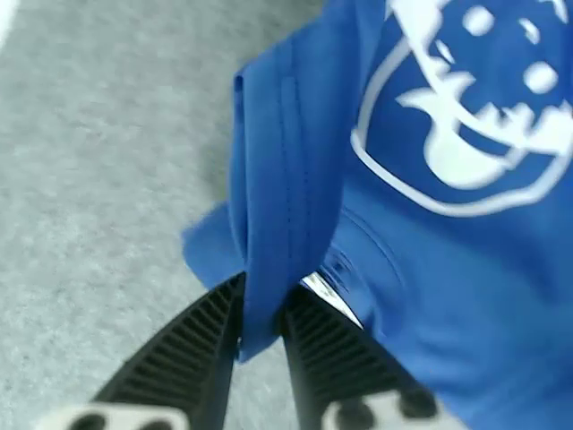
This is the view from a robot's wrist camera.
**Which one is farther, camera-wise: the point at (43, 128) or the point at (561, 129)?**
the point at (43, 128)

**Not the pixel distance, the real one: how far is the blue shirt located at (430, 225) from the point at (216, 14)? A rough figure will do.**
17 centimetres

**What's the range from the camera to the blue shirt located at (430, 225)? A rough figure will do.**
21 centimetres

**camera to the point at (141, 273) distance pls
A rough figure will do.**
28 centimetres

**How far from the camera would you say the point at (541, 15) is? A rough figure will do.**
18 centimetres

**Depth check: which is nearer the camera, the point at (33, 356) or the point at (281, 245)?**
the point at (281, 245)

